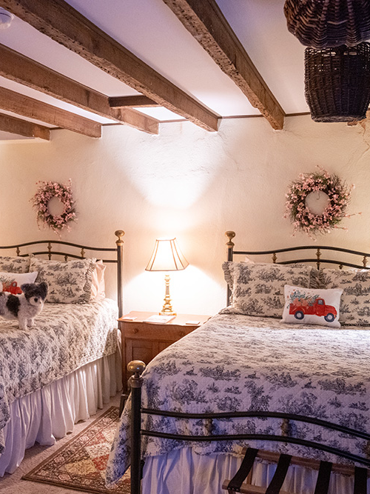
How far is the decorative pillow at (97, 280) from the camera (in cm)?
490.2
